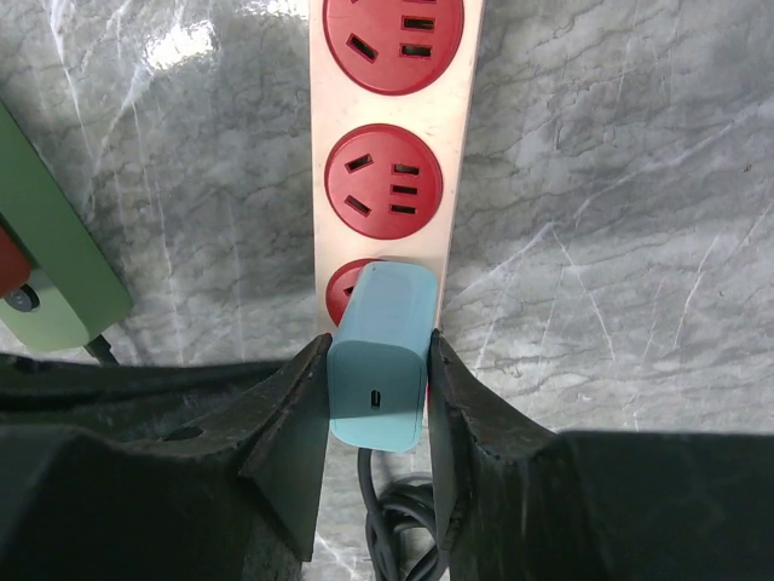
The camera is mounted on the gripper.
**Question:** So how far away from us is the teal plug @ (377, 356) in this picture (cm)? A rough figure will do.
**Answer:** Roughly 13 cm from the viewpoint.

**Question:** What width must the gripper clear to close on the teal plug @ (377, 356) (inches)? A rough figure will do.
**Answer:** Looks like 1 in.

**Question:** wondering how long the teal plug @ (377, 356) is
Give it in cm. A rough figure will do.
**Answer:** I'd put the teal plug @ (377, 356) at 6 cm.

